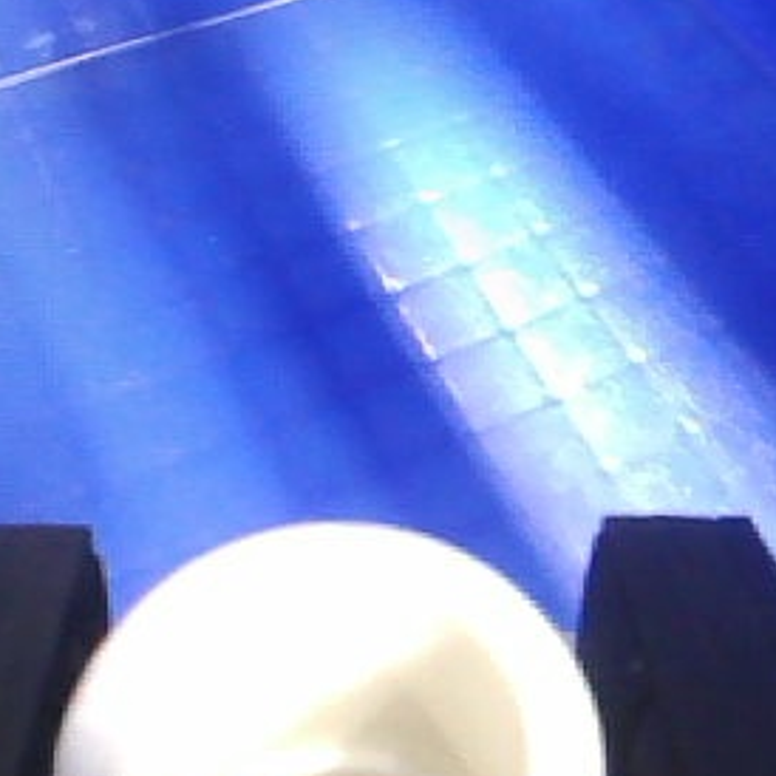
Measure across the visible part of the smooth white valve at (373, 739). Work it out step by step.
Physical span ~ 3.6 cm
Endpoints: (60, 739), (598, 739)
Span in pixels = 598 - 60 = 538 px
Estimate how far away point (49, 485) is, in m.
0.292
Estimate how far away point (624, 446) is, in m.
0.296
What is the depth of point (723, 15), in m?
0.379
